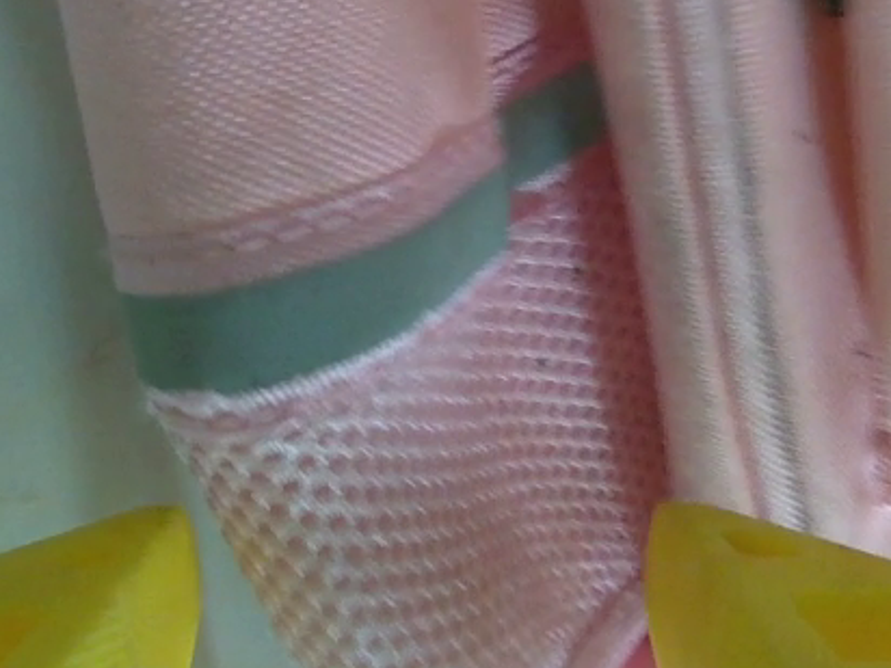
What's the distance between the gripper's fingertips and the teal strip located at x=241, y=340? [cm] A rough figure will do.
Answer:
3 cm
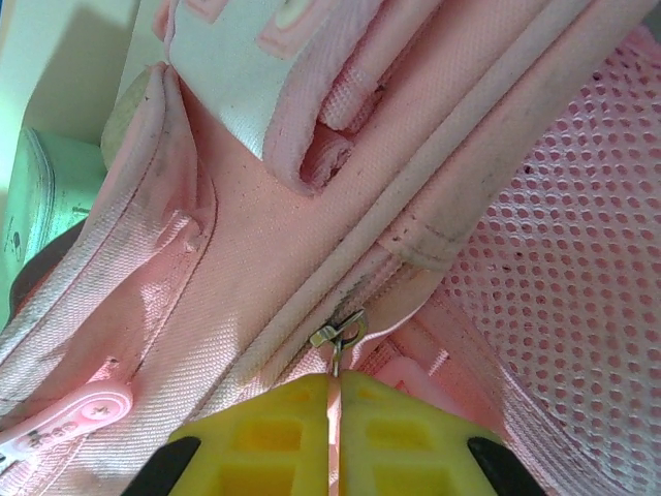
What's the distance between the gripper's fingertips and the metal zipper slider located at x=328, y=333? [cm] A rough figure will do.
Answer:
2 cm
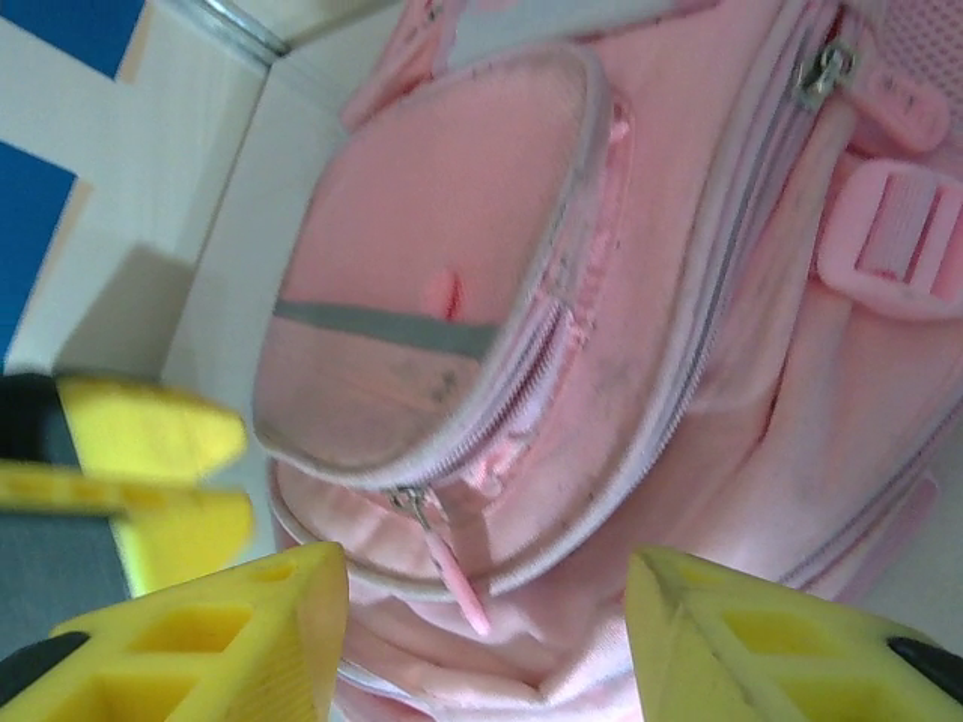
What's the distance between the gripper's fingertips and the pink buckle? [cm] A rough figure will do.
Answer:
12 cm
